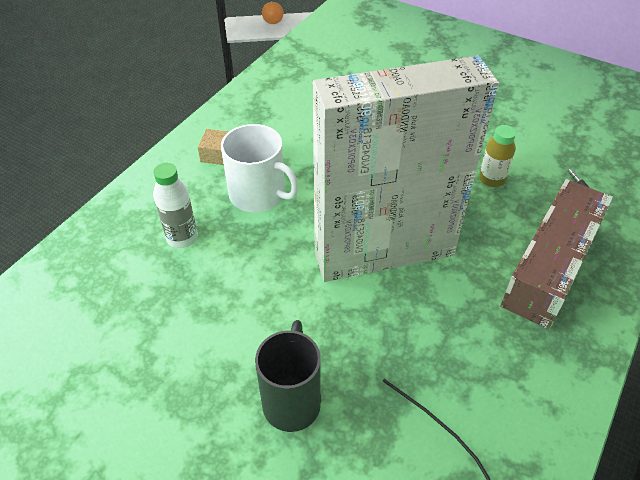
| depth order the surface at (376, 475) vs the mug near (256, 178) - farther | the mug near (256, 178) |
| extra camera distance the surface at (184, 50) compared to the box near (396, 162) | 73.5 in |
| the surface at (33, 74) depth value | 97.3 in |
